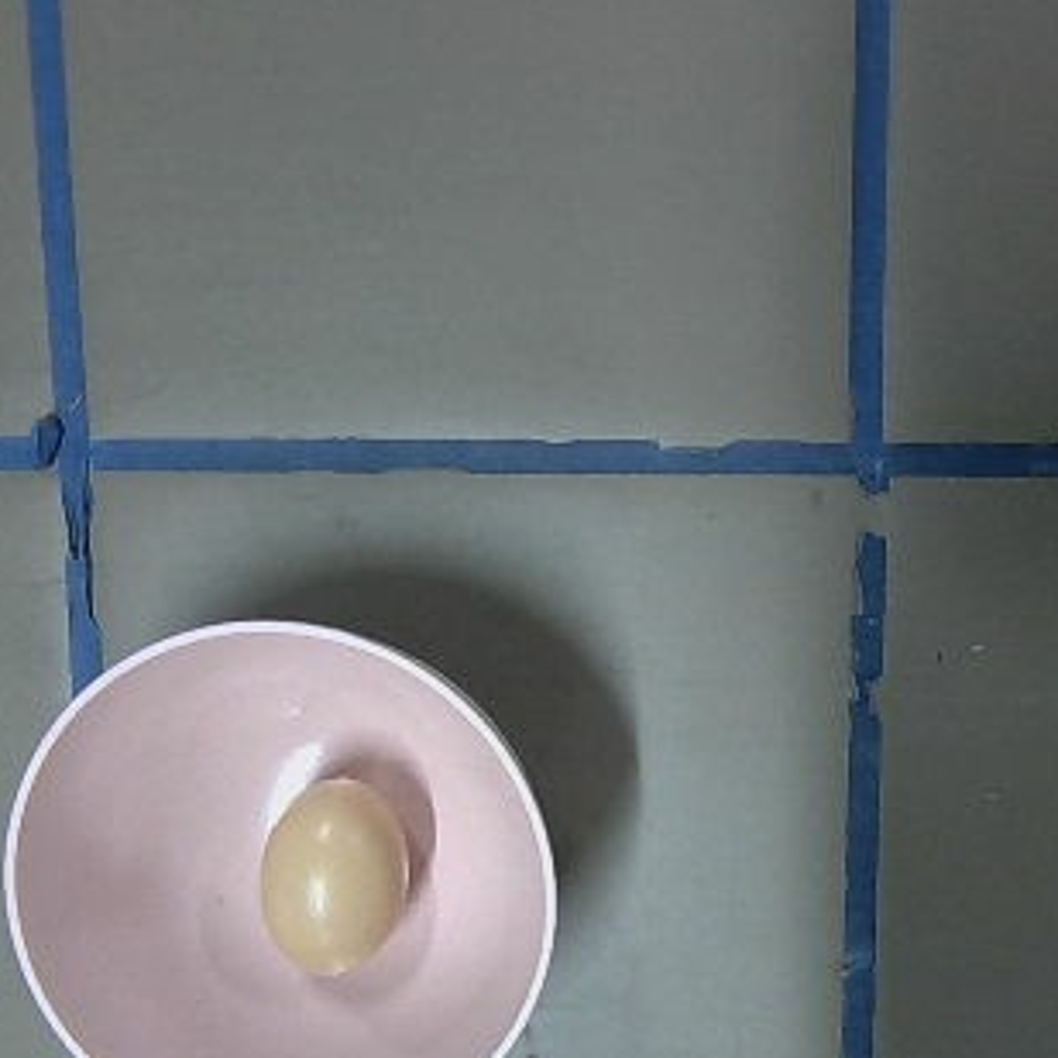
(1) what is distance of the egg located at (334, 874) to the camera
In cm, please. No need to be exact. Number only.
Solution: 46
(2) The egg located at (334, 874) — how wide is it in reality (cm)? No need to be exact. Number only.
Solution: 4
